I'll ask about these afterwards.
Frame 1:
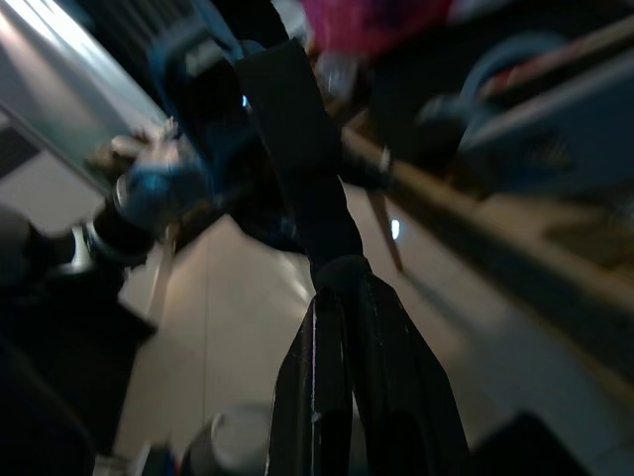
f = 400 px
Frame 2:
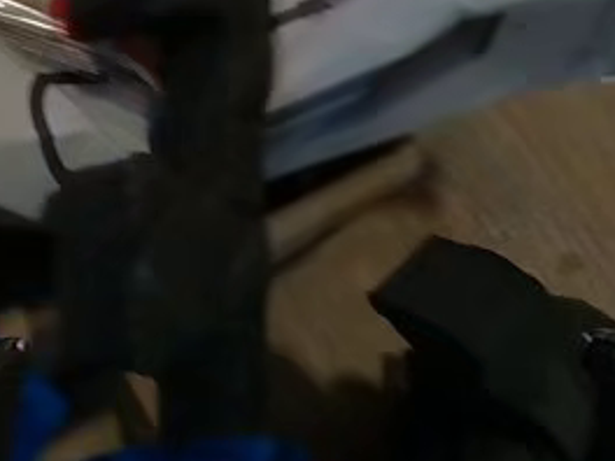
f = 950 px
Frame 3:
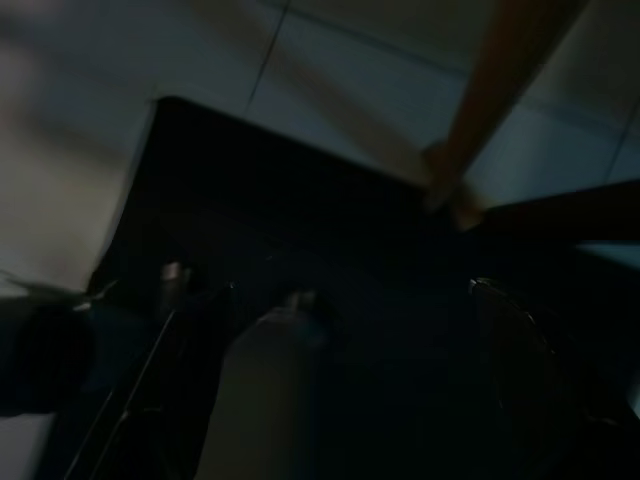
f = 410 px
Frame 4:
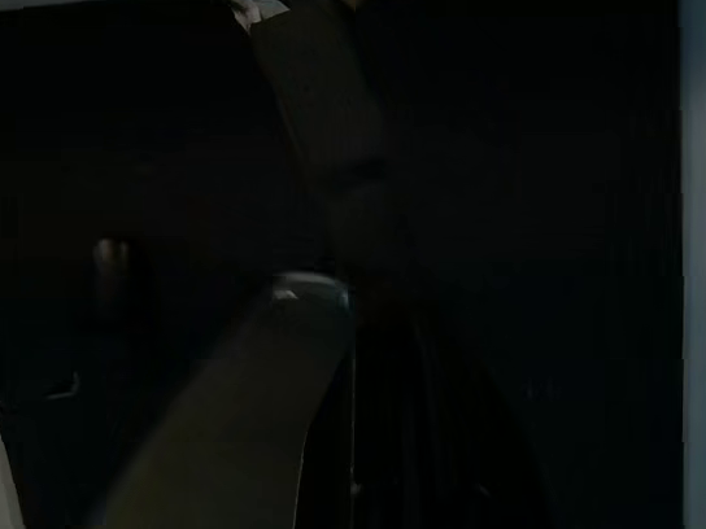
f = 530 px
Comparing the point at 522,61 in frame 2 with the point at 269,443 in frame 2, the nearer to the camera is the point at 269,443 in frame 2.
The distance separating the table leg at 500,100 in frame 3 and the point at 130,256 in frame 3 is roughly 53.1 cm.
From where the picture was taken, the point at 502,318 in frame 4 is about 56.9 cm away.
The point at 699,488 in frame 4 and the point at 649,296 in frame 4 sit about 21.7 cm from each other.
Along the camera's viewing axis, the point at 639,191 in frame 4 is 54.3 cm out.
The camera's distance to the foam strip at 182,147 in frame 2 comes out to 15.6 cm.
